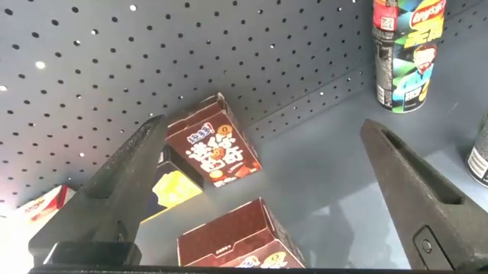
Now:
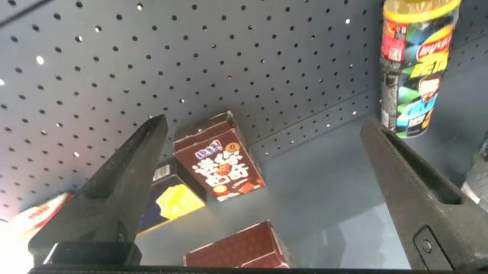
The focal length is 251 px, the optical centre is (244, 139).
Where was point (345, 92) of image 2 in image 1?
[338, 68]
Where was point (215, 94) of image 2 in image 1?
[204, 76]
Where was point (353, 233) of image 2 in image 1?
[351, 210]
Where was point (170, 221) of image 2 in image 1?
[168, 209]
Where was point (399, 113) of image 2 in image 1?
[395, 87]
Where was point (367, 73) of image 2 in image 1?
[361, 47]
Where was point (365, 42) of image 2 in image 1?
[357, 13]
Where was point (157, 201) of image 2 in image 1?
[153, 189]
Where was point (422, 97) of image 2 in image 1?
[417, 68]
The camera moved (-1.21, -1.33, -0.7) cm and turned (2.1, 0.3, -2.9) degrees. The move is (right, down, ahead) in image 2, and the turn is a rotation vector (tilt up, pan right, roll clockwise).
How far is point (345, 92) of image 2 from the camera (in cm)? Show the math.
Same point in image 1: (338, 68)
Lens distortion: small
Without the rotation = (338, 68) rotated by (-2.1, -0.3, 2.9) degrees = (339, 83)
Parallax in y = 83 - 92 = -9 px, too small to triangulate
Depth by eye ≈ 41.4 cm
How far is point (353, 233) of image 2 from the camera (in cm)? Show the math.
Same point in image 1: (351, 210)
Lens distortion: small
Without the rotation = (351, 210) rotated by (-2.1, -0.3, 2.9) degrees = (347, 225)
Parallax in y = 225 - 233 = -8 px, too small to triangulate
Depth by eye ≈ 34.2 cm
